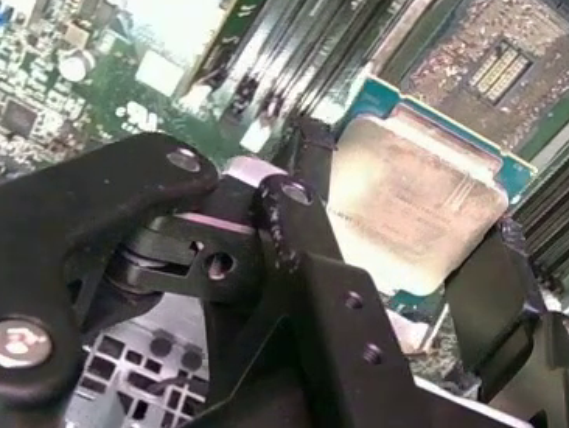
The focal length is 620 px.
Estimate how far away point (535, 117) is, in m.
0.217
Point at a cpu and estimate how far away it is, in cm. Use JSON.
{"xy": [414, 198], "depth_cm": 14.7}
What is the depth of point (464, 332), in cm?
14.1
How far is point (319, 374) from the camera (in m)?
0.074
